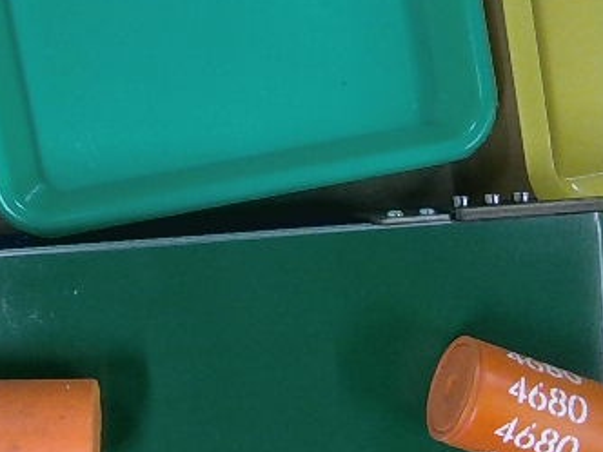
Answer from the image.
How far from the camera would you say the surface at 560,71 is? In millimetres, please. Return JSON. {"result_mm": 449}
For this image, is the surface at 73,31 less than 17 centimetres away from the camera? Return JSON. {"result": false}
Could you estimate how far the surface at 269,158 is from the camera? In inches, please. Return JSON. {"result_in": 16.8}
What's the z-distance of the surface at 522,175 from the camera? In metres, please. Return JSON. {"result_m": 0.430}
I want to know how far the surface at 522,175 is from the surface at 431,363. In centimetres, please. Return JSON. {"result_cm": 11.1}
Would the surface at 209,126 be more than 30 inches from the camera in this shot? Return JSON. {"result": false}
